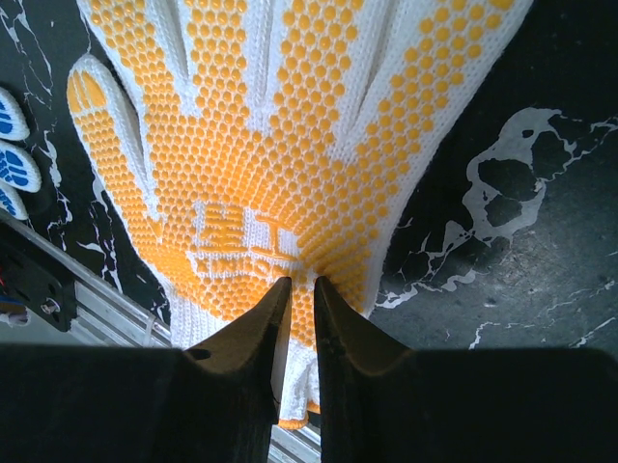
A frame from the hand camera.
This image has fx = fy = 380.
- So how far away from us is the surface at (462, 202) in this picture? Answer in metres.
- Approximately 0.121 metres.
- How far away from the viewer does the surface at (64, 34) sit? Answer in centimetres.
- Approximately 15.7 centimetres.
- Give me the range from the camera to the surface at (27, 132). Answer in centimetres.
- Approximately 19.9 centimetres.
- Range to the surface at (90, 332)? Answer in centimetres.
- Approximately 28.9 centimetres.
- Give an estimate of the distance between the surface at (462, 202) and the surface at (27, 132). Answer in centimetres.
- Approximately 21.8 centimetres.
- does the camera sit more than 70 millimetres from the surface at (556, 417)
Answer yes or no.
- No.
